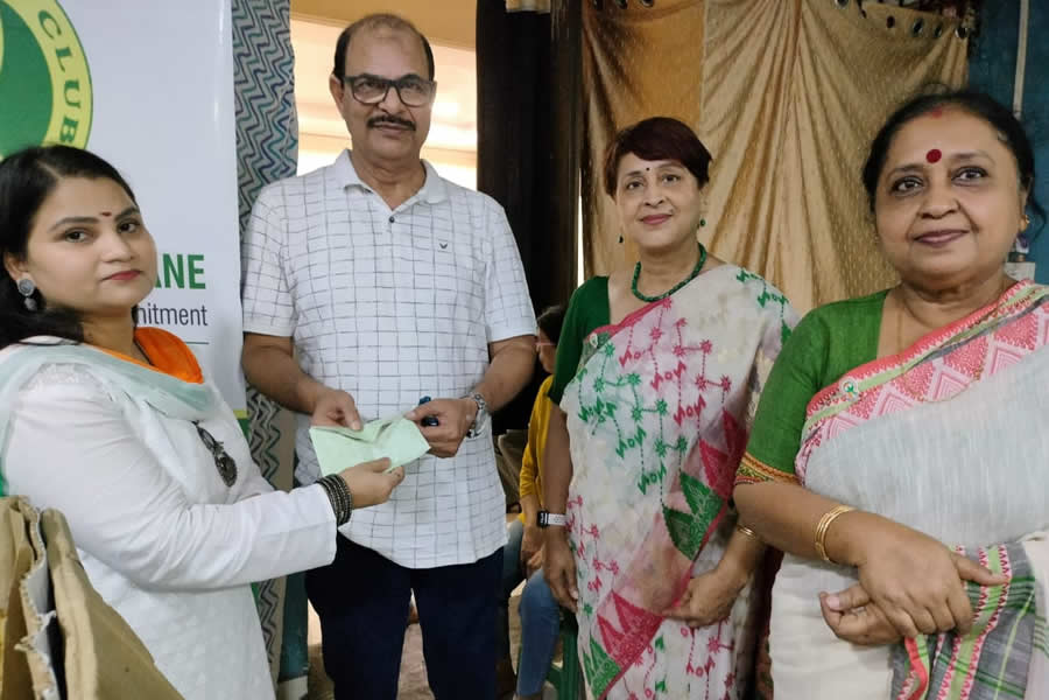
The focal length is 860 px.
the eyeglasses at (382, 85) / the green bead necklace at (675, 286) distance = 0.52 metres
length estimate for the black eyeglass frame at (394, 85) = 0.14 metres
